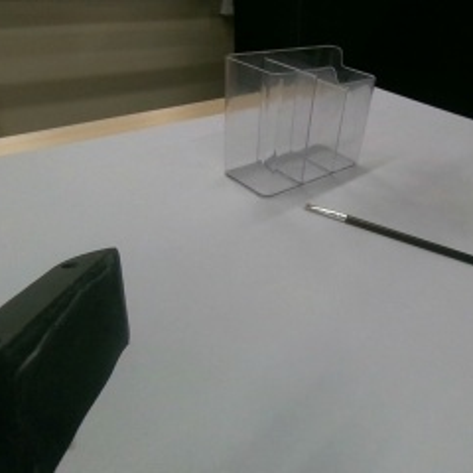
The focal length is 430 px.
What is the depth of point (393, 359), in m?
0.219
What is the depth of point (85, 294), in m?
0.076
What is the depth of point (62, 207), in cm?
30.6
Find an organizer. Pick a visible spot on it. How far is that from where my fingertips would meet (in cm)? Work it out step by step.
Where the fingertips would meet: pixel (321, 261), depth ≈ 11.2 cm
Organizer: pixel (298, 95), depth ≈ 31.1 cm
Forward = object depth − fingertip depth = 31.1 − 11.2 = 19.9 cm
Right of the fingertips ≈ 0.3 cm
Down from the fingertips ≈ -10.9 cm
Distance = √(forward² + right² + down²) = √(19.9² + 0.3² + (-10.9)²) = 22.7 cm
